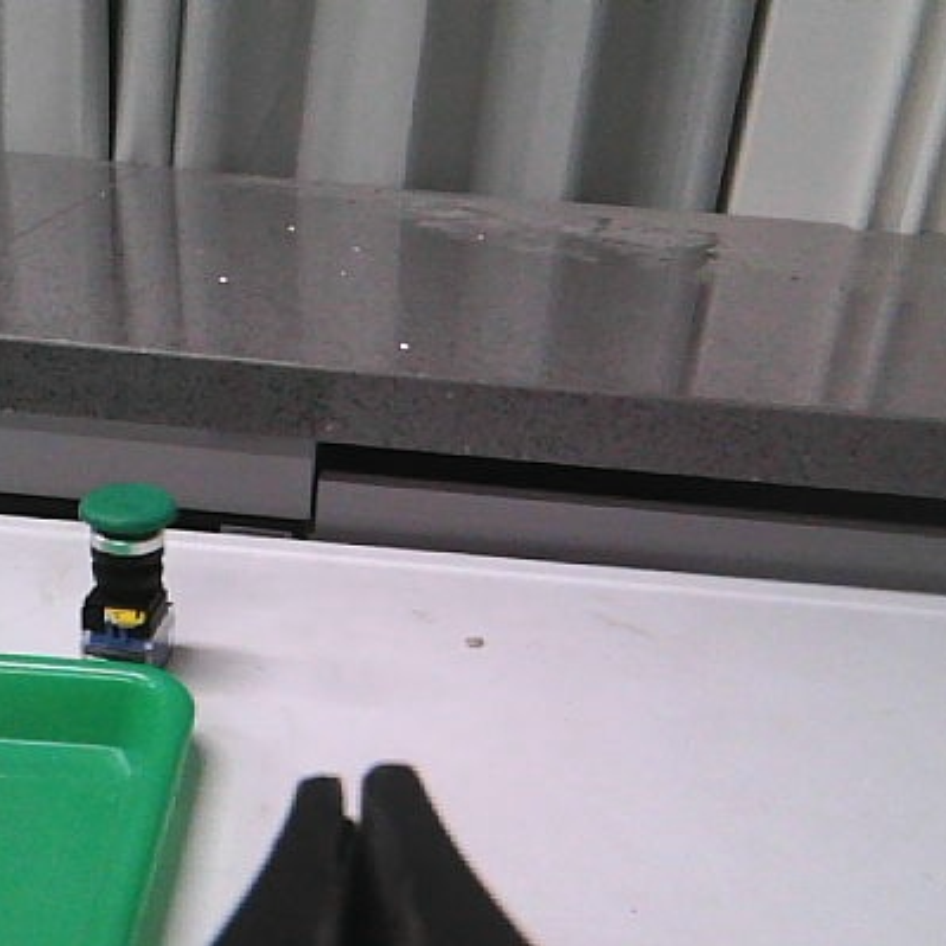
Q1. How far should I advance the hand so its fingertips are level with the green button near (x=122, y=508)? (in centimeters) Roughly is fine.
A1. 34 cm

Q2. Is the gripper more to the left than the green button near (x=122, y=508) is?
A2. no

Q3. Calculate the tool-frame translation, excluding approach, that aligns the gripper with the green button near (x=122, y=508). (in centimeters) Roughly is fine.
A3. left: 9 cm, then down: 8 cm

